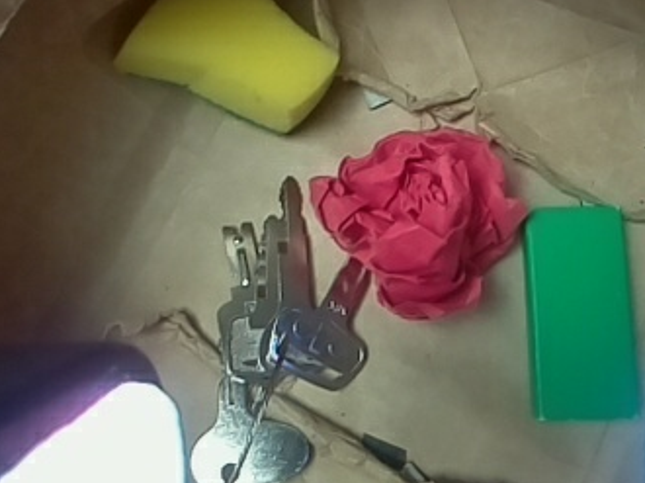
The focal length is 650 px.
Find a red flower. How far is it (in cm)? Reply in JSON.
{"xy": [419, 210], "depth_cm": 17.3}
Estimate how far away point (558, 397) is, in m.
0.177
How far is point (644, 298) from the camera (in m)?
0.193
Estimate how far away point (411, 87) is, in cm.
21.7
